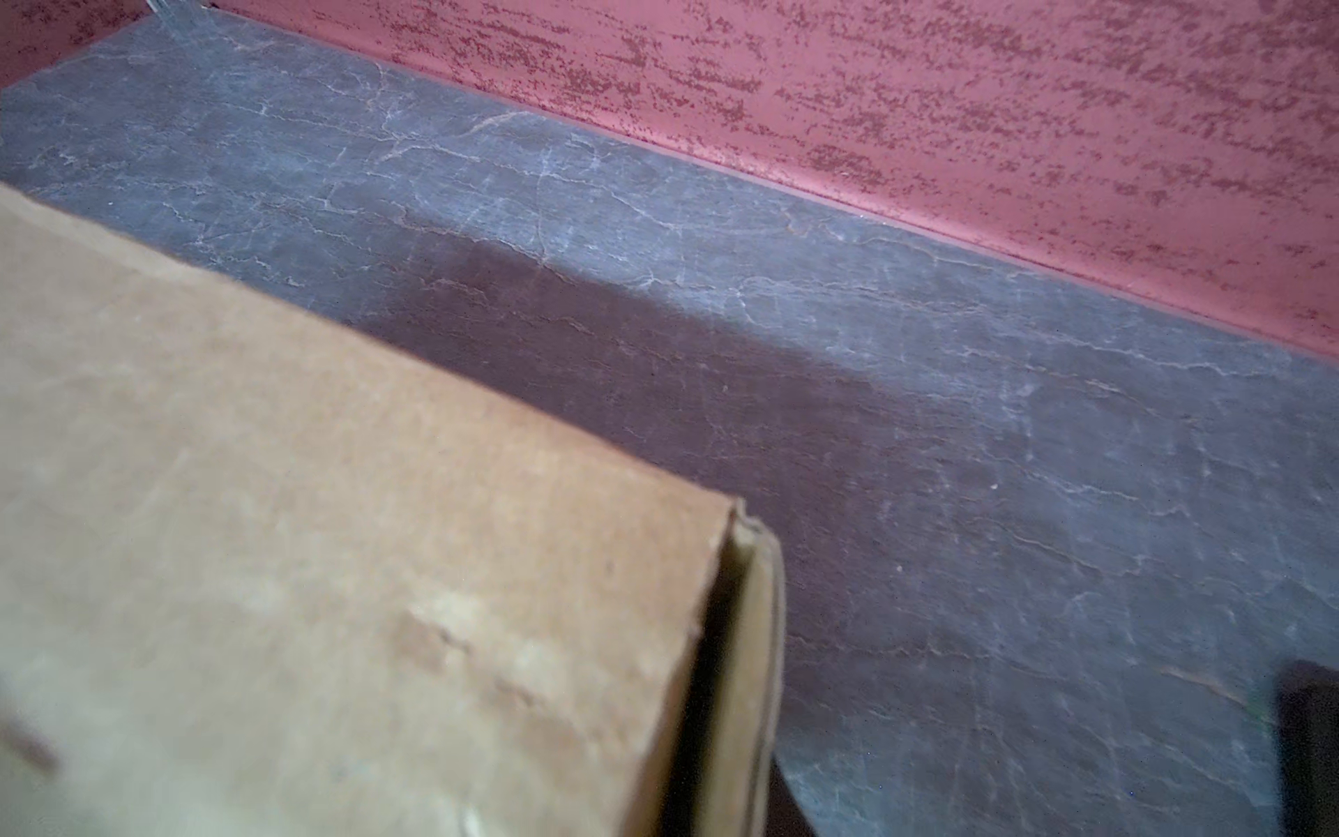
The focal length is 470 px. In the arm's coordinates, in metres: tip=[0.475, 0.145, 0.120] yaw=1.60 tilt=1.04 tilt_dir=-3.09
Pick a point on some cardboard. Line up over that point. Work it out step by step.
Cardboard: pixel (365, 608)
Where the gripper would land: (670, 701)
Gap right in the picture ≈ -0.035 m
Gap up in the picture ≈ 0.004 m
Picture right, in the arm's axes = (cos(yaw), sin(yaw)) = (cos(1.60), sin(1.60)) = (-0.029, 1.000)
Picture up, in the arm's axes = (-sin(yaw), cos(yaw)) = (-1.000, -0.029)
Move = gap right × picture right + gap up × picture up = -0.035 × (-0.029, 1.000) + 0.004 × (-1.000, -0.029) = (-0.003, -0.035) m
New position = tip + move = (0.475, 0.145) + (-0.003, -0.035) = (0.472, 0.110) m
Distance to move = √((-0.003)² + (-0.035)²) = 0.035 m
Lined up before the move (within 0.02 m)? 0.035 ≥ 0.02, so no
